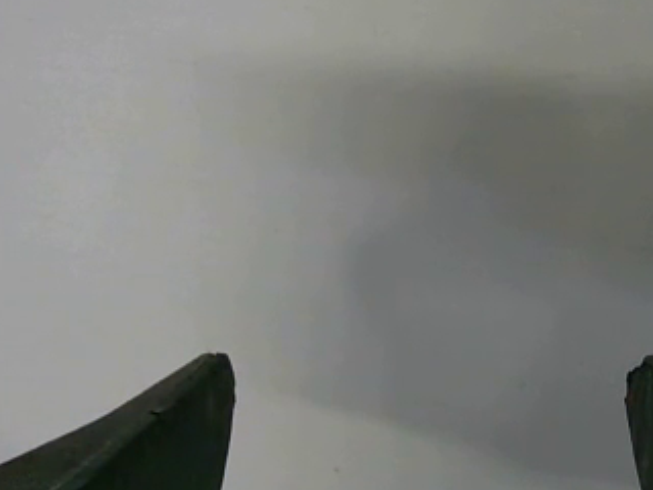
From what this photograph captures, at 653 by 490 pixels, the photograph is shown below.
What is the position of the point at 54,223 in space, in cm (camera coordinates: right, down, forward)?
(-8.2, -0.6, 25.8)

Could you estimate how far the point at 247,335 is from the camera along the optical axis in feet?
0.759

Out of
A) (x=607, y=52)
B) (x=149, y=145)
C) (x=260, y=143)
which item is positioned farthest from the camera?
(x=149, y=145)

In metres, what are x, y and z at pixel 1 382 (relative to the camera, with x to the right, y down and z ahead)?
(-0.115, 0.049, 0.304)

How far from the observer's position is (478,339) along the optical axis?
19.1 centimetres

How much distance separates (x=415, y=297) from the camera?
0.197 metres

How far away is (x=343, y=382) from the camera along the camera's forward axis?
0.218 metres

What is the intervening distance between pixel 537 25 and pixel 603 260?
51 millimetres

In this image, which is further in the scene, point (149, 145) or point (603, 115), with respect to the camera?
point (149, 145)

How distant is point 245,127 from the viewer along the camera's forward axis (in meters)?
0.207

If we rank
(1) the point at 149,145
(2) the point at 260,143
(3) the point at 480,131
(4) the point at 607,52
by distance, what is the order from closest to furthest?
(4) the point at 607,52 → (3) the point at 480,131 → (2) the point at 260,143 → (1) the point at 149,145

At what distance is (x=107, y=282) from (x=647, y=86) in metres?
0.171

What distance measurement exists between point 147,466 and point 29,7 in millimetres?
165

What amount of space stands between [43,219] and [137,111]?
58 millimetres

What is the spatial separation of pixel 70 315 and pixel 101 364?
18mm

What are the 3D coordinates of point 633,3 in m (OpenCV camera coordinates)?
(0.058, -0.046, 0.147)

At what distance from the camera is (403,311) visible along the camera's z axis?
200mm

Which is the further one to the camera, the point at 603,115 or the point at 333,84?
the point at 333,84

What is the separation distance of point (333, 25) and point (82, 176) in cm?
9.8

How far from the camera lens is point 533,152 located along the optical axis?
0.551ft

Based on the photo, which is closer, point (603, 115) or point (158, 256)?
point (603, 115)

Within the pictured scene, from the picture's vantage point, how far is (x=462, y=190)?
0.180m

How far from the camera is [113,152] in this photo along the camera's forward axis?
234mm
